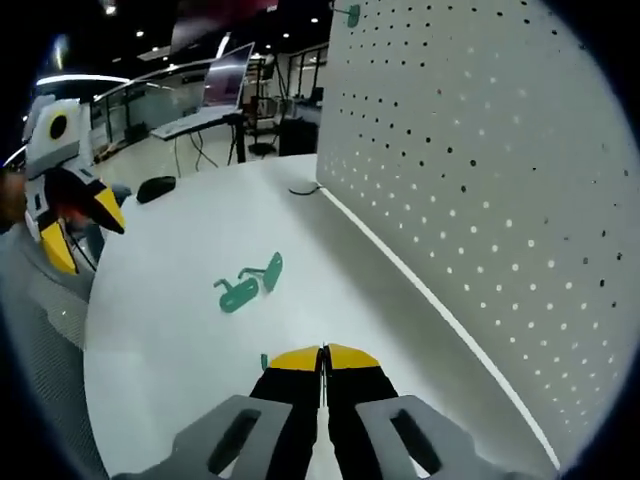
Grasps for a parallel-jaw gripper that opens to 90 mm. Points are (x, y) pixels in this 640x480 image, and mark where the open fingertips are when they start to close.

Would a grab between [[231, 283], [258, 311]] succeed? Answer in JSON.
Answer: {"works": true}

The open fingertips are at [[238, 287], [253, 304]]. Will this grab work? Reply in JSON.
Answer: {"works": true}

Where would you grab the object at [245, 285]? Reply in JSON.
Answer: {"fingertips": [[225, 287], [255, 314]]}

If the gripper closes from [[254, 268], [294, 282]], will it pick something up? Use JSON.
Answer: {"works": true}

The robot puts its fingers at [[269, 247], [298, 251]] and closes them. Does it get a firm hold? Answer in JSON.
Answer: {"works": false, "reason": "misses"}

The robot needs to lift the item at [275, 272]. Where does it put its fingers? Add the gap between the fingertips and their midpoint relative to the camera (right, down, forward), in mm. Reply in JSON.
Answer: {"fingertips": [[260, 271], [287, 279]], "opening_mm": 31, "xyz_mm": [-52, 30, 218]}

